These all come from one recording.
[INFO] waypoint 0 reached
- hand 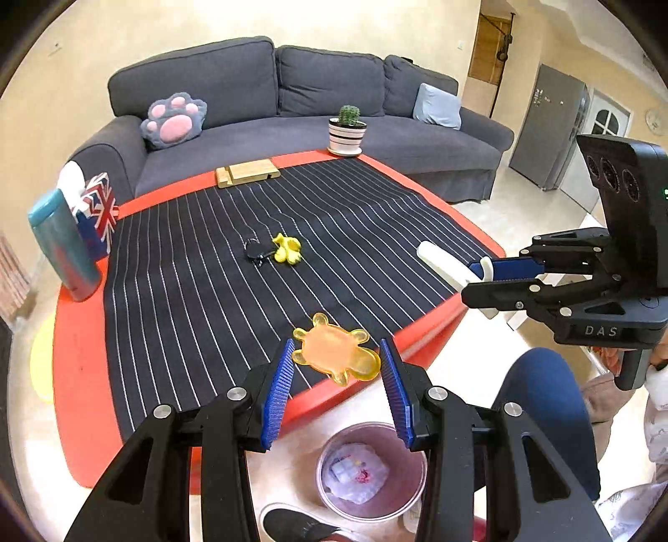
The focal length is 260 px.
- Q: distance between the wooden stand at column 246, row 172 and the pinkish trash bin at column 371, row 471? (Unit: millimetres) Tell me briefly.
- 733 millimeters
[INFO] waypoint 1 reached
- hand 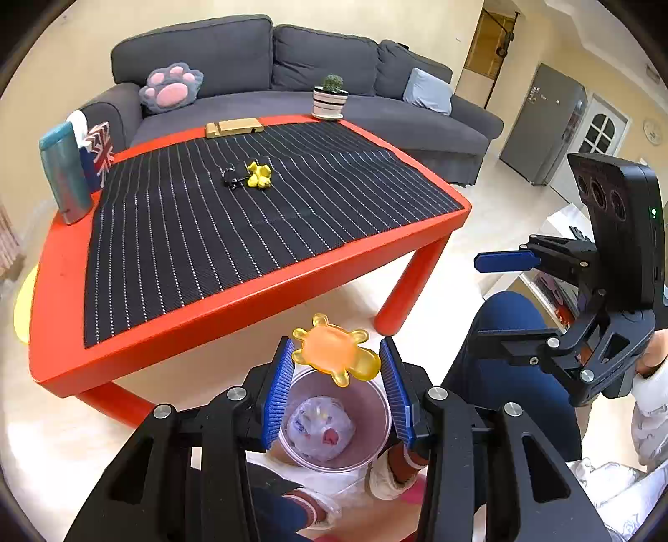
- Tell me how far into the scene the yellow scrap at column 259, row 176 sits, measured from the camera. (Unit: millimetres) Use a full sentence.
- The camera is 325 millimeters from the yellow scrap at column 259, row 176.
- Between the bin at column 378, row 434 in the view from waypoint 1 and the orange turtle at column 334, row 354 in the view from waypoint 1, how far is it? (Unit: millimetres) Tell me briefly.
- 412 millimeters or so.
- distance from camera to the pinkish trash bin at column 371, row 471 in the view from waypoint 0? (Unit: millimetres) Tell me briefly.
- 498 millimeters or so.
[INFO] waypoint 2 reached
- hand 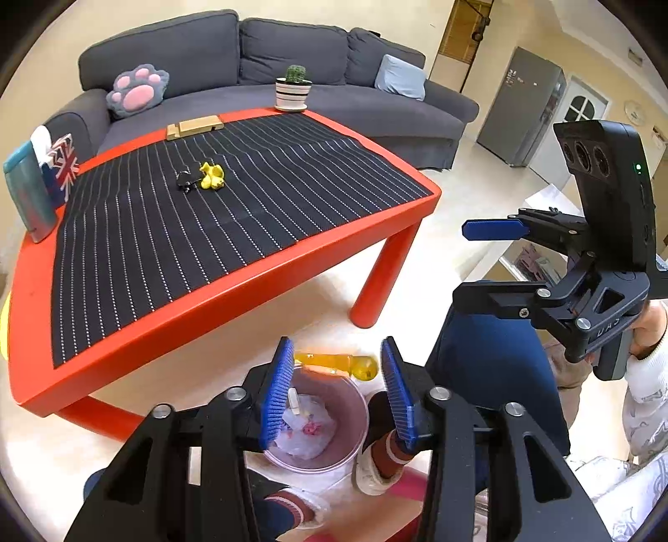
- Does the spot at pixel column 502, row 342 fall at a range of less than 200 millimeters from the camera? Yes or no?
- No.
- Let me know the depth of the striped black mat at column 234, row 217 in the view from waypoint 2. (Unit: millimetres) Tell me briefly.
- Somewhere near 275 millimeters.
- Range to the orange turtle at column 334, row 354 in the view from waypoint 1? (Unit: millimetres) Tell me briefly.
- Maybe 114 millimeters.
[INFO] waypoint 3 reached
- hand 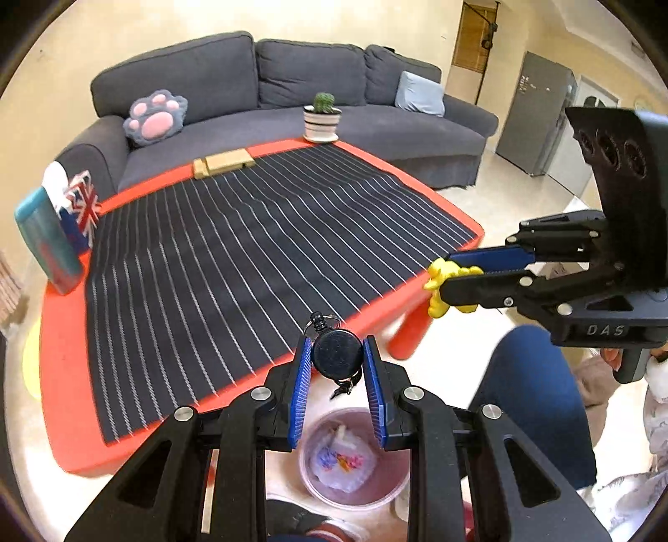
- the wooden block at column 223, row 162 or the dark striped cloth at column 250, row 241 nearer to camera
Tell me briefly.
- The nearer one is the dark striped cloth.
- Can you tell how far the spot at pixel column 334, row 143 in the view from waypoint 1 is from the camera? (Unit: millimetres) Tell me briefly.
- 491 millimeters or so.
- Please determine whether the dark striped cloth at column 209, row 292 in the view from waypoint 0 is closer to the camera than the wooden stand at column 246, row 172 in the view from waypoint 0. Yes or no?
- Yes.
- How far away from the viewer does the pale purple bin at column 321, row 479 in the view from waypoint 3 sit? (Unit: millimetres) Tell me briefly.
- Roughly 469 millimeters.
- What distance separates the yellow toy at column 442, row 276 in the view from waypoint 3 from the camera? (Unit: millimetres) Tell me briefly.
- Maybe 135 millimeters.
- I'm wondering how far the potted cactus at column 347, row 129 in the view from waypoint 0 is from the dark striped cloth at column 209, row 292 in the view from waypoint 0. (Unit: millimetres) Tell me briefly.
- roughly 488 millimeters
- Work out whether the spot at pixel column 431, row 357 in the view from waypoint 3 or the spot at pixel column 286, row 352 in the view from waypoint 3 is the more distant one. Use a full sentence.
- The more distant is the spot at pixel column 431, row 357 in the view from waypoint 3.
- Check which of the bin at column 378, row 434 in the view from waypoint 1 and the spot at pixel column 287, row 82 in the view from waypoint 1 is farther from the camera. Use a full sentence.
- I'd go with the spot at pixel column 287, row 82 in the view from waypoint 1.
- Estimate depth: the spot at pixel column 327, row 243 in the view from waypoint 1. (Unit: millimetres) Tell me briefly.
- Close to 279 millimeters.
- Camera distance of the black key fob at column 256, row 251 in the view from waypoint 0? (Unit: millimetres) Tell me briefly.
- 313 millimeters, roughly.
